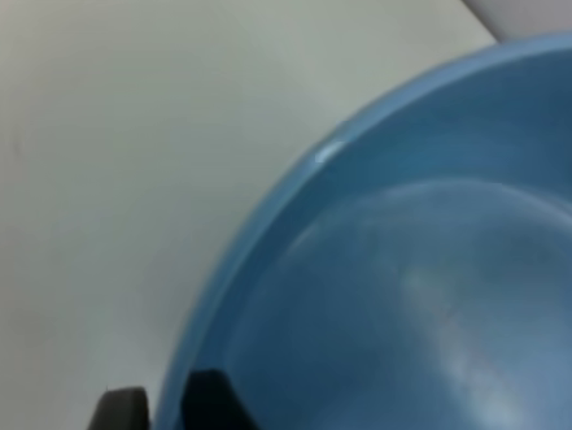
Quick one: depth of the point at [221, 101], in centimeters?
22.1 cm
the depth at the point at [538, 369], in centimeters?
15.1 cm
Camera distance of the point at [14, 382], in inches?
7.7 in
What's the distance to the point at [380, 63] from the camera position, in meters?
0.233 m
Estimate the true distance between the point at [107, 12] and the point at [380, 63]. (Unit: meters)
0.081 m
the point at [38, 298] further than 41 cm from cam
no
